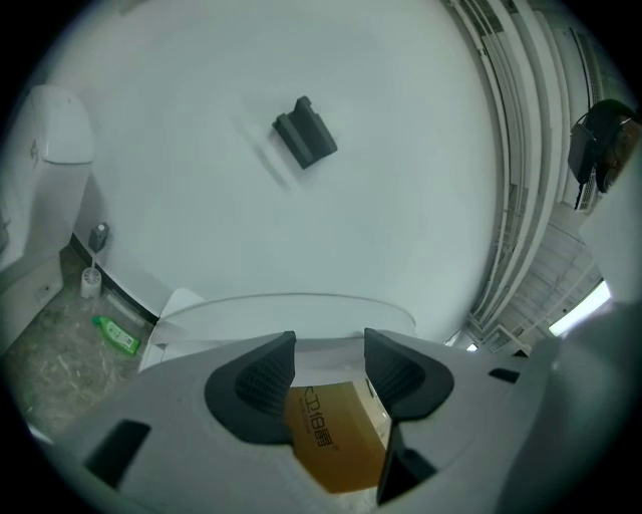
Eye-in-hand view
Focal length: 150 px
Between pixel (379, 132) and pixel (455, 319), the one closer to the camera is pixel (379, 132).
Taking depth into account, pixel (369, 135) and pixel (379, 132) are 2 inches apart.
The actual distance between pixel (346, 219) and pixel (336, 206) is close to 3 inches.
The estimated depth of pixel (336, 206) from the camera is 21 inches.
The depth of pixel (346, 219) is 22 inches.
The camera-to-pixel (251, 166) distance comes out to 15 inches.
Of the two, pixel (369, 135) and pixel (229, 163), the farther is pixel (369, 135).
